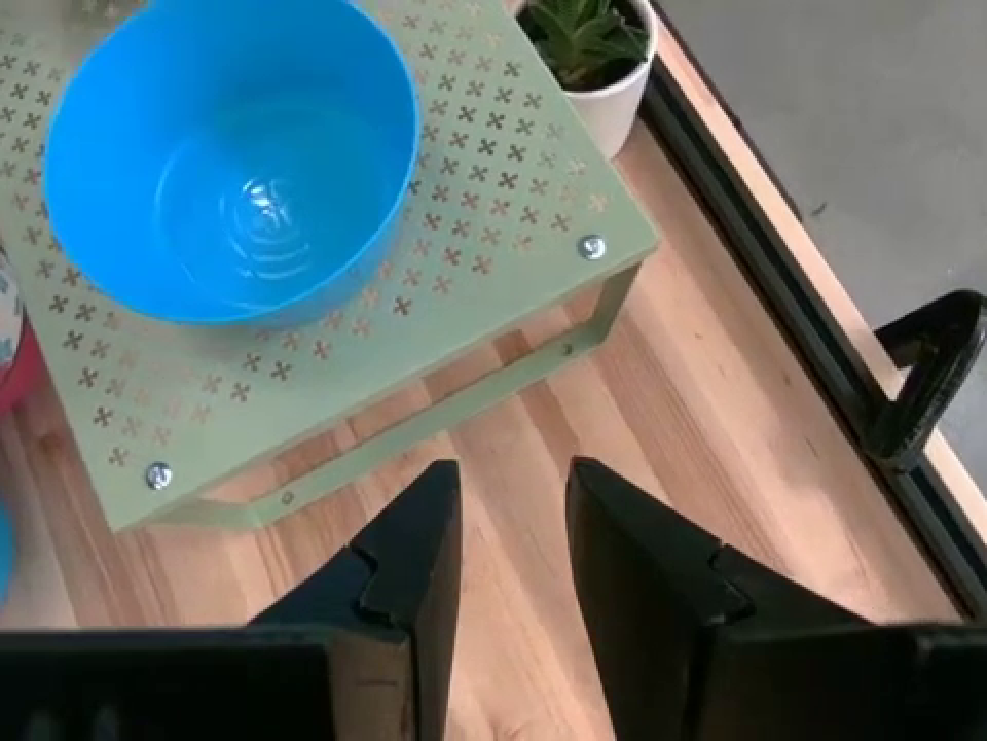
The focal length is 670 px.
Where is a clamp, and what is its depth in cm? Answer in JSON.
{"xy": [928, 361], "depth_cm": 32.2}
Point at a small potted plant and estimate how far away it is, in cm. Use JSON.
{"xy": [585, 42], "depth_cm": 32.4}
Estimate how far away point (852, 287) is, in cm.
120.3
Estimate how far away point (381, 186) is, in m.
0.24
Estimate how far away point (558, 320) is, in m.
0.37
